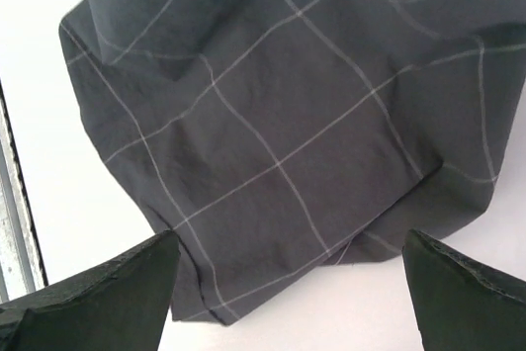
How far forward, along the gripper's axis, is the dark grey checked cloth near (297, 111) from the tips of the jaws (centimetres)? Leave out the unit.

18.4

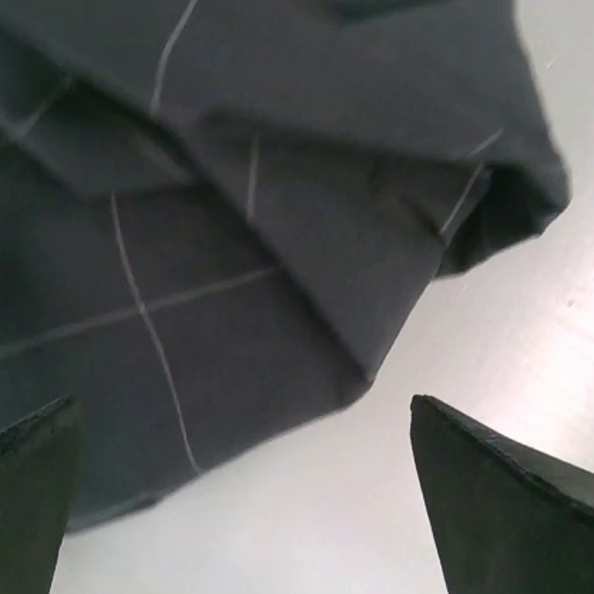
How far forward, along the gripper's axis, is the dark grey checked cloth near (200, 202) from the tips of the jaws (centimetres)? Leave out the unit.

11.1

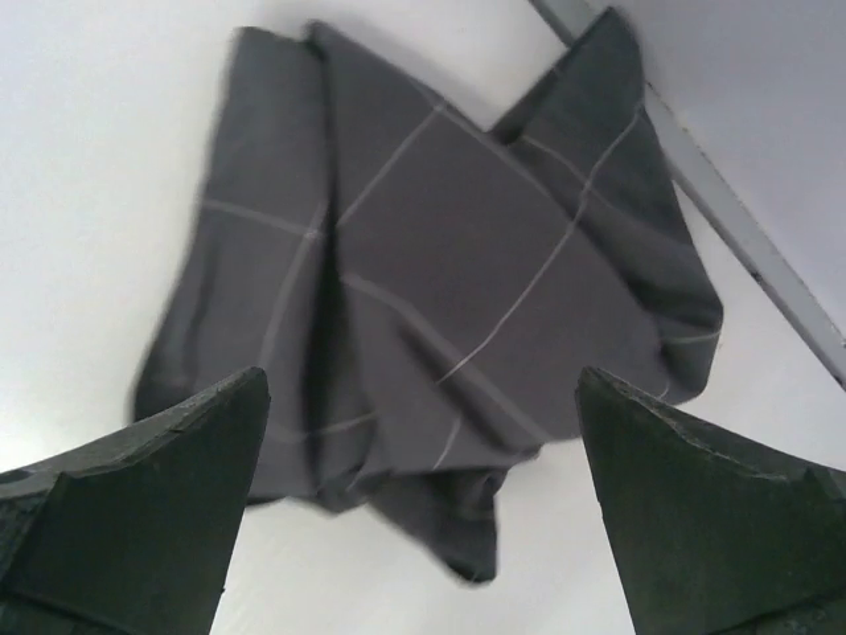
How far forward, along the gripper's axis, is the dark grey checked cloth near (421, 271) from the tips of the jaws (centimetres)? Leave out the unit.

8.1

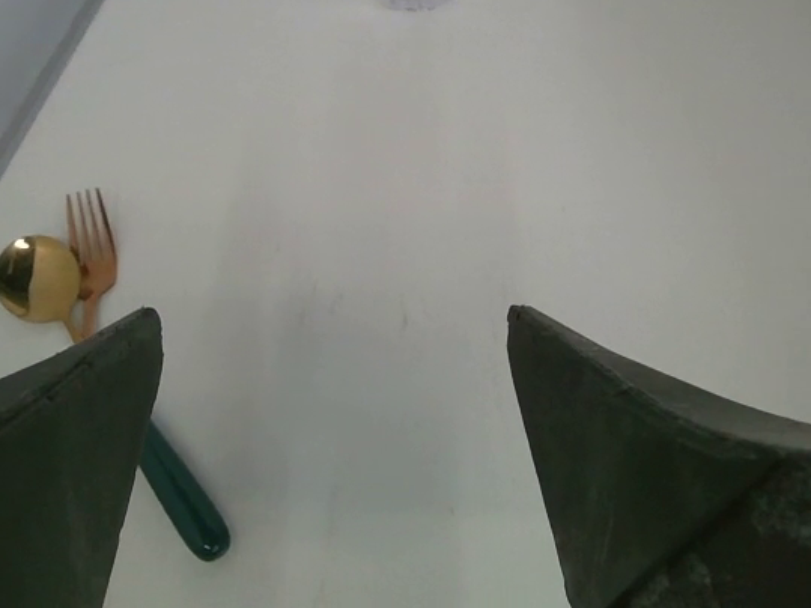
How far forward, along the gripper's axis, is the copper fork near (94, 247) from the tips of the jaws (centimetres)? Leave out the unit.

12.0

